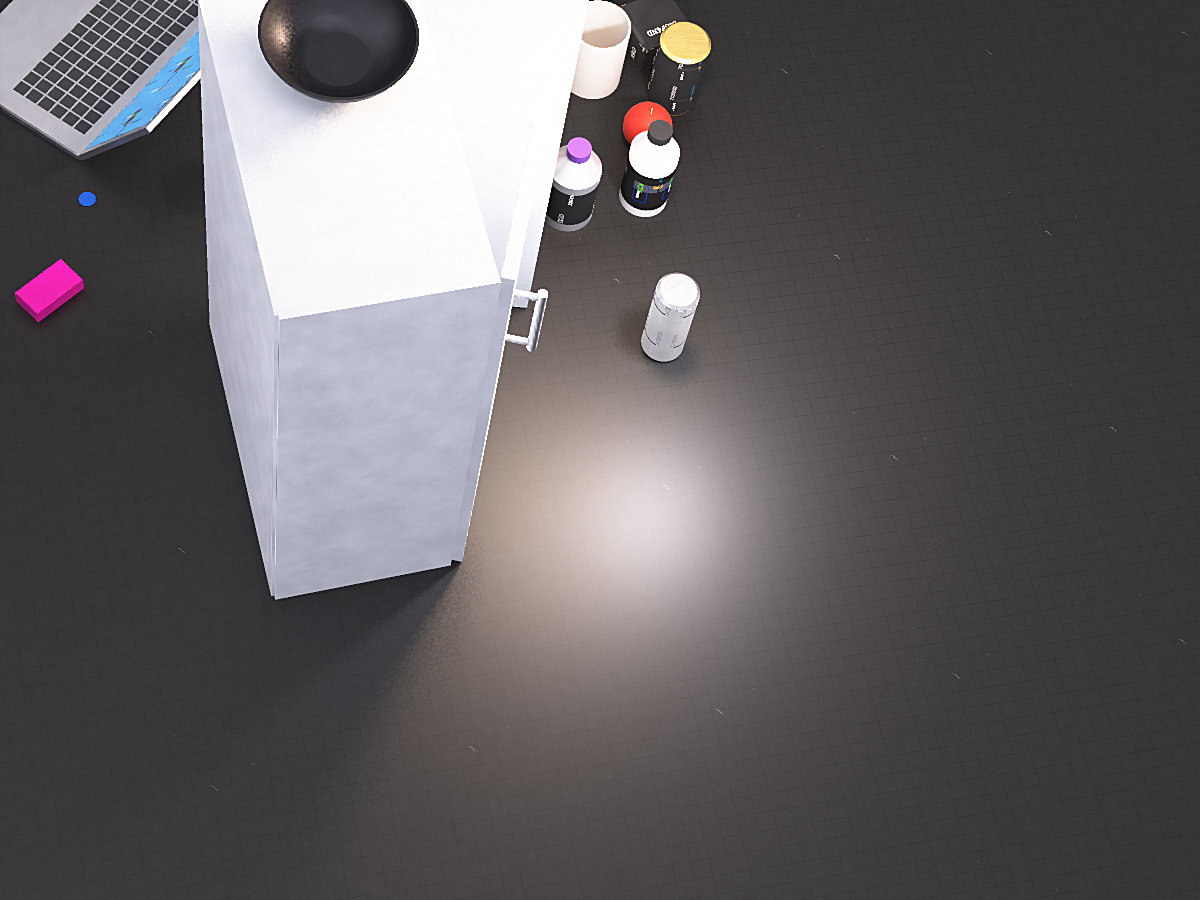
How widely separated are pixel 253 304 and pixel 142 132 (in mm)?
569

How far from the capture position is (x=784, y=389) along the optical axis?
291.5cm

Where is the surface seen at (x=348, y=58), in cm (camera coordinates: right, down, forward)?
(-24.2, -37.7, 226.3)

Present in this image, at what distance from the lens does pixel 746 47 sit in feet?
10.318

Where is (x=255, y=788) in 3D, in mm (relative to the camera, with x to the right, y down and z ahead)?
(-381, 374, 2599)

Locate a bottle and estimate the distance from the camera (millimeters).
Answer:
(649,170), 2910 millimeters

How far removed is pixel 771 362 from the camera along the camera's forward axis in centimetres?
293.0

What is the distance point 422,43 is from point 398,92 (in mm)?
63

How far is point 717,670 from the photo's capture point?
2.734 meters

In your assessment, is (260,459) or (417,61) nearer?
(417,61)

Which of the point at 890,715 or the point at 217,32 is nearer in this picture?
the point at 217,32

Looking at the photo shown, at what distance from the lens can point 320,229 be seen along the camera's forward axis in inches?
85.73

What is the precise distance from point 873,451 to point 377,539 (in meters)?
0.650

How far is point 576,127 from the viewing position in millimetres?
3051

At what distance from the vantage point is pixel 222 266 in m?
2.545

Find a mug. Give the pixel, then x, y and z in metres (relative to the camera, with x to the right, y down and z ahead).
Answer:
[601, 50], at (0.002, -0.507, 2.980)

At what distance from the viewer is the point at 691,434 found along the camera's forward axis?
2.870 m

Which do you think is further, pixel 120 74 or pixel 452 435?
pixel 120 74

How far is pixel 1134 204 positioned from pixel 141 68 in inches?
51.43
